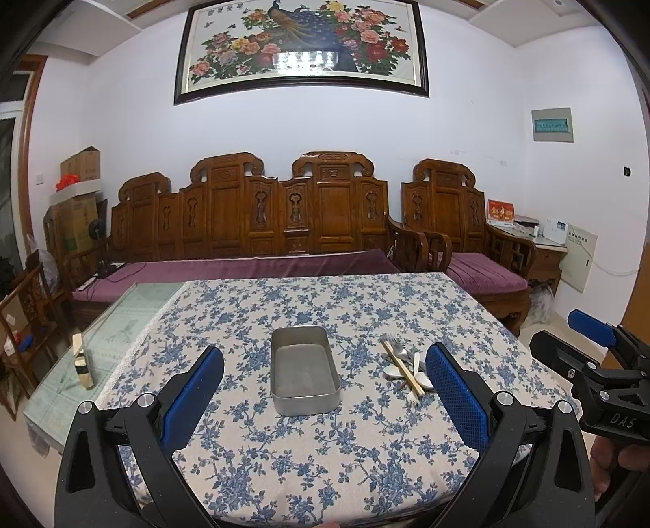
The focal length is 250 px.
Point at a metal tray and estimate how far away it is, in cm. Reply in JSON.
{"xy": [305, 384], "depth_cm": 46.6}
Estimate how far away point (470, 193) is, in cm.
155.2
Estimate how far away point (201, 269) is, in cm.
133.8
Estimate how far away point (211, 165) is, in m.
1.424
